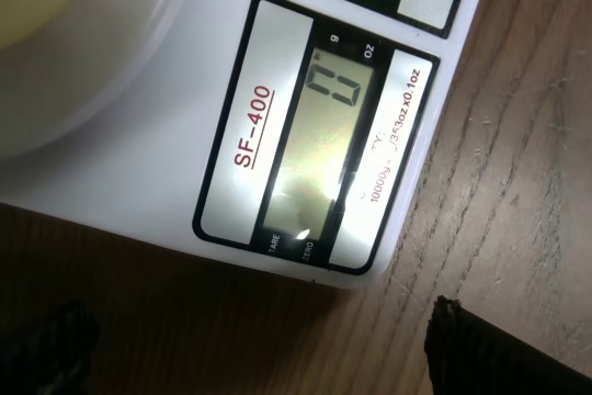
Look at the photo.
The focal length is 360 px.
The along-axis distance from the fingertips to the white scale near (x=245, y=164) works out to 0.9 inches.
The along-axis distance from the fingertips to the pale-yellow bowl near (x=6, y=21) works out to 0.6 inches.
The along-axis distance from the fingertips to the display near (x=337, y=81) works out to 1.3 inches.
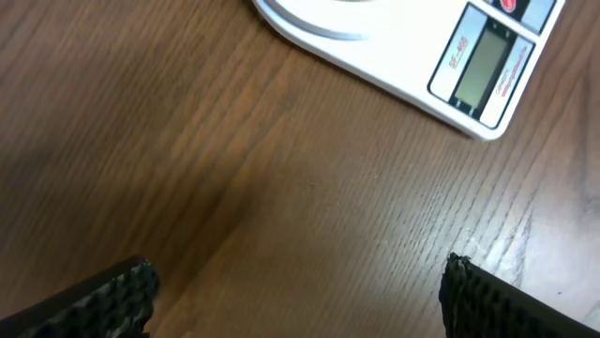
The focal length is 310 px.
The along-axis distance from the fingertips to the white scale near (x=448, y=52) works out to 5.6 inches.
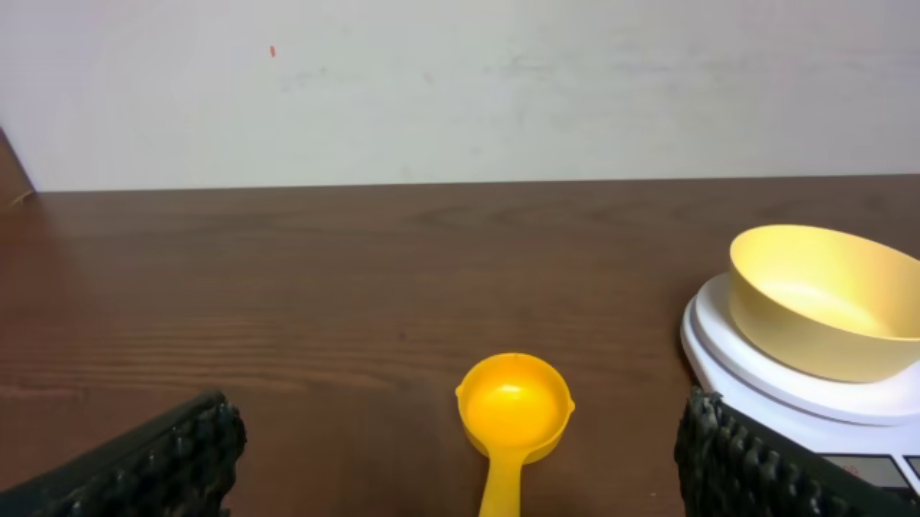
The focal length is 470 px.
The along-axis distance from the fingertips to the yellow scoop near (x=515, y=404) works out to 5.9 inches.
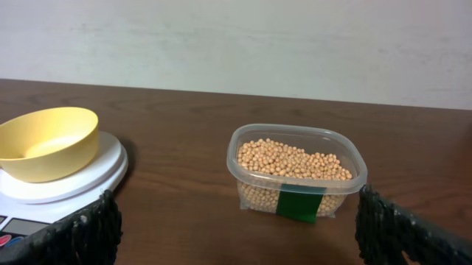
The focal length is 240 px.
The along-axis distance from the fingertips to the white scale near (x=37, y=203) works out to 5.3 inches.
